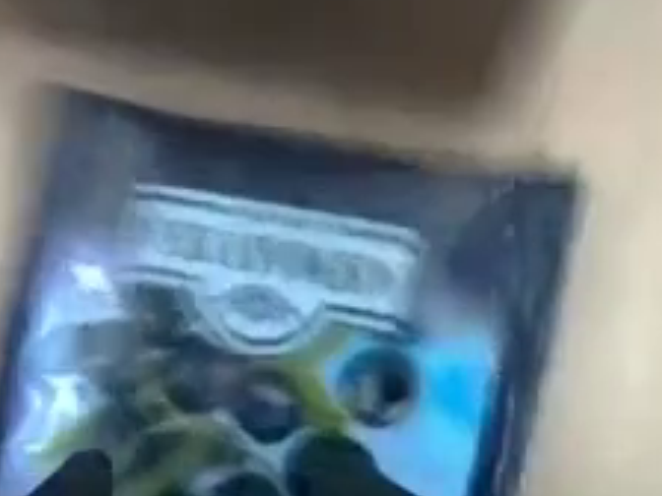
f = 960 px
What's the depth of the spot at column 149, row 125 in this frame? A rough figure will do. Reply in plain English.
12 cm or so.
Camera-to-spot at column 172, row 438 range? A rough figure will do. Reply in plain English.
It's about 11 cm away.
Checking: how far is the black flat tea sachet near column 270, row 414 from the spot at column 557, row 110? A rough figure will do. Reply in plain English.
Best guess: 5 cm.
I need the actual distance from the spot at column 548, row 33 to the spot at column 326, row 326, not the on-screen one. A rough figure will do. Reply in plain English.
Just about 5 cm.
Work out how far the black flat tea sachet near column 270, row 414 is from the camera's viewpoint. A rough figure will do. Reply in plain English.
11 cm from the camera.
